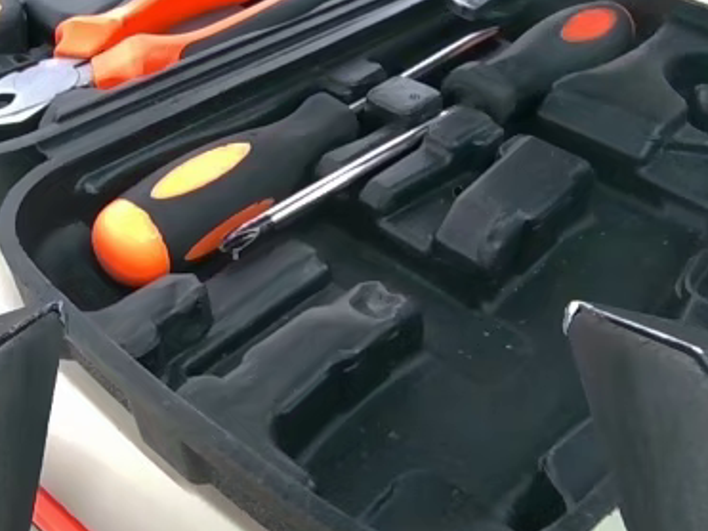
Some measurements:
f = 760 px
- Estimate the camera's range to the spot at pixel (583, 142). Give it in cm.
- 23.3 cm.
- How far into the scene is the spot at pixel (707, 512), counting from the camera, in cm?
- 7.6 cm.
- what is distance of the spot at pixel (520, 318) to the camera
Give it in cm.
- 18.6 cm.
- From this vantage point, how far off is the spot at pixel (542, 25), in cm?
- 26.2 cm.
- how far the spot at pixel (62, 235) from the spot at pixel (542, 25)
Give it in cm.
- 17.4 cm.
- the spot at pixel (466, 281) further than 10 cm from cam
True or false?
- True.
